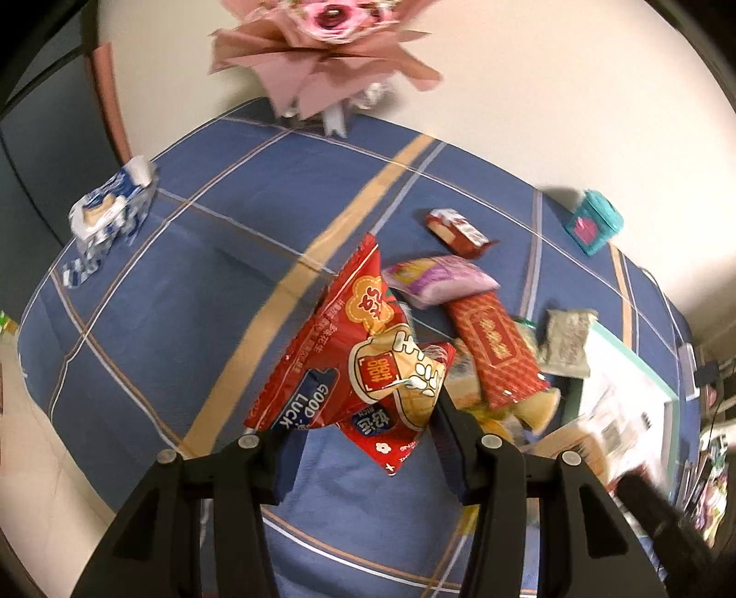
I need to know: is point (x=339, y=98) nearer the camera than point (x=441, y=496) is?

no

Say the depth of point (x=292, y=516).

roughly 172 mm

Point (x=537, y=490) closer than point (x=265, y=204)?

yes

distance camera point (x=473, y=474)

roughly 66 mm

